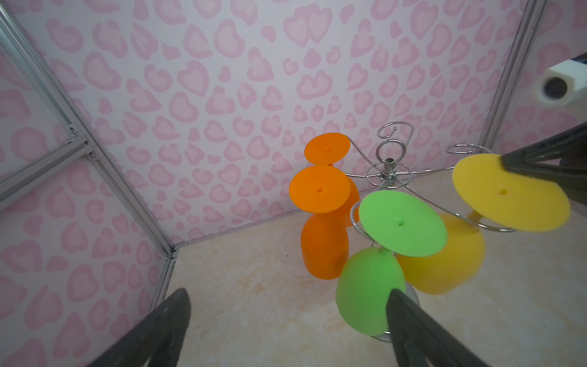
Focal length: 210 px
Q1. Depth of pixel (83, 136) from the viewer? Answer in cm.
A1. About 49.4 cm.

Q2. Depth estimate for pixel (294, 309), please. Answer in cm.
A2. About 48.2 cm.

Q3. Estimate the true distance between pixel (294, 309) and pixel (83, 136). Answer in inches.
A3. About 25.1 in.

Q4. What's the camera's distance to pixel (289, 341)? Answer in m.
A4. About 0.433 m.

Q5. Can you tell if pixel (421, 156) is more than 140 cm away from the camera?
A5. No.

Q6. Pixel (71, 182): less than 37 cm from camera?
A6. No.

